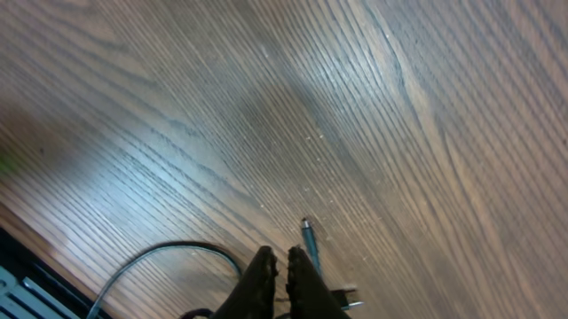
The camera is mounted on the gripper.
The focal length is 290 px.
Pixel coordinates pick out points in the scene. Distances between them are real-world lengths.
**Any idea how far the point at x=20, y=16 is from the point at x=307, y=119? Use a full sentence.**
Measured in 3D, the distance from the point at x=20, y=16 to the point at x=307, y=119 is 21.9 centimetres.

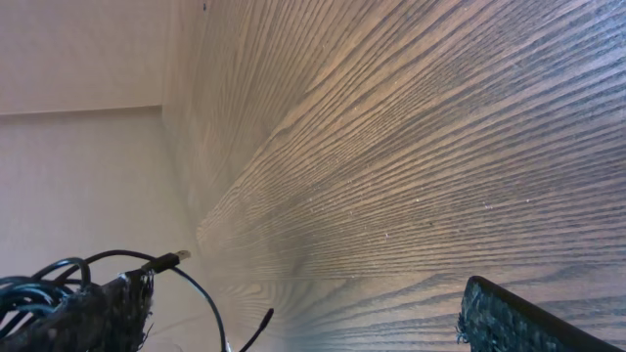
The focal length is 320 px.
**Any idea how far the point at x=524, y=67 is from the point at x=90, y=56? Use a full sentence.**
Measured in 3D, the distance from the point at x=524, y=67 to the point at x=90, y=56 is 79.2 centimetres.

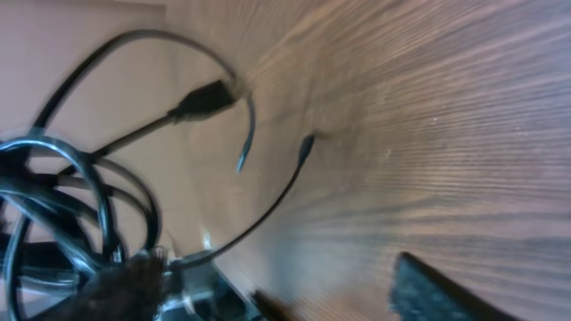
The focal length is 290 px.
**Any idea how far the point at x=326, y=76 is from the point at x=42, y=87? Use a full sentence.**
Measured in 3D, the distance from the point at x=326, y=76 to the point at x=42, y=87 is 83.5 centimetres.

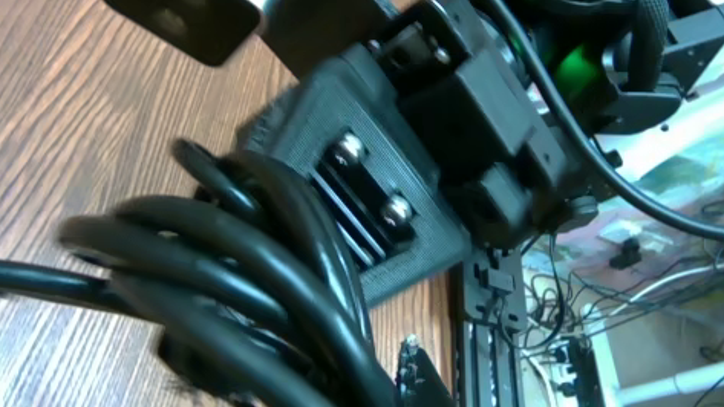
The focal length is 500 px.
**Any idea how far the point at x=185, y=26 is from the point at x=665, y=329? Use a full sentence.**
Measured in 3D, the distance from the point at x=185, y=26 to the point at x=665, y=329 is 210.4 centimetres.

